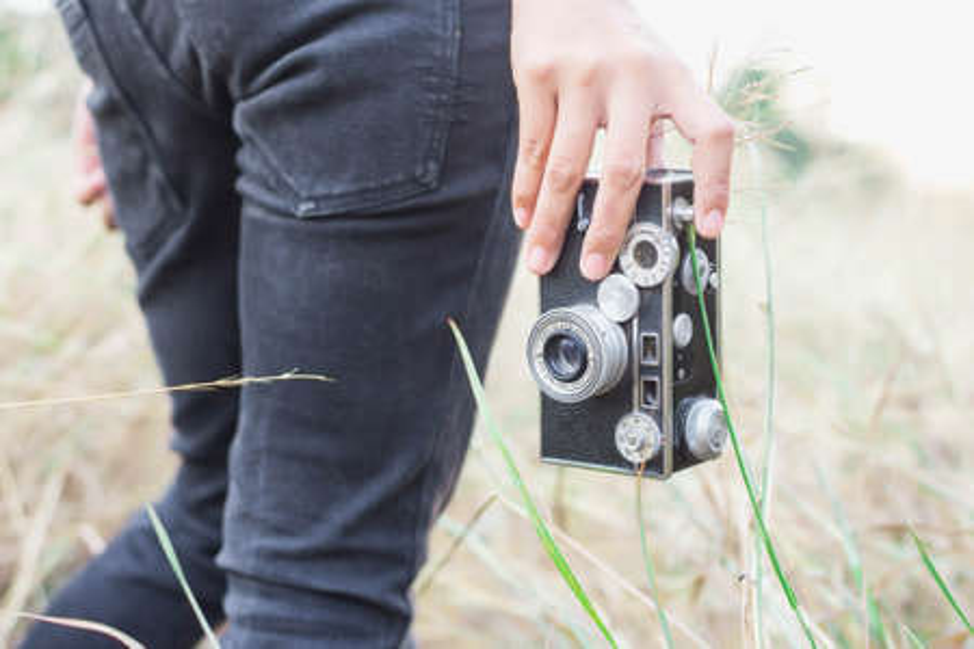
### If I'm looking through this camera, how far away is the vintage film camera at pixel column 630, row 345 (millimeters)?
That's 674 mm.

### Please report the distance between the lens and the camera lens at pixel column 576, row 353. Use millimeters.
I'd say 671 mm.

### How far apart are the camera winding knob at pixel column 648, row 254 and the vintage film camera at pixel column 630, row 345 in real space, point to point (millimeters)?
roughly 44 mm

